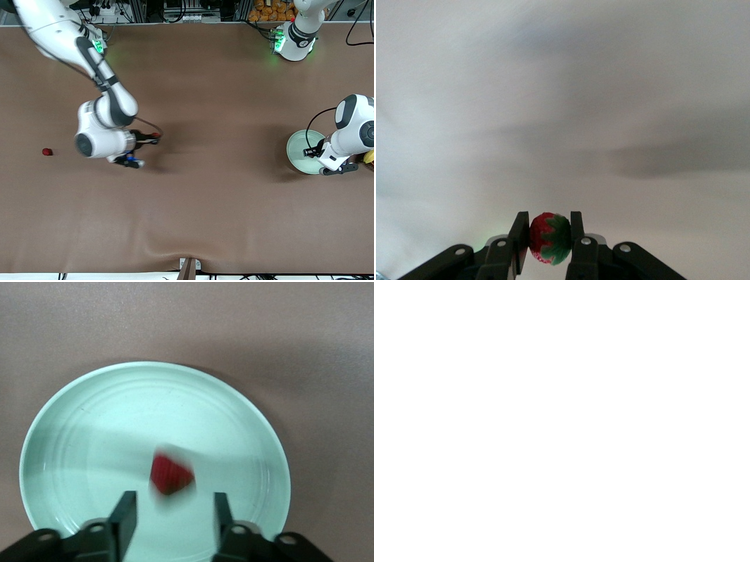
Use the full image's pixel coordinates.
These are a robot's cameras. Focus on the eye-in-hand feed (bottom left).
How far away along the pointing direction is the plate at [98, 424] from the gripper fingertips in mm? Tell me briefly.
Estimated 48 millimetres.
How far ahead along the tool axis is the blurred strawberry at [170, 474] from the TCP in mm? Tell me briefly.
Around 38 millimetres forward.
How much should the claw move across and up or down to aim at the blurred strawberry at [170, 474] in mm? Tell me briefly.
Jog 5 millimetres to the left and 14 millimetres up.
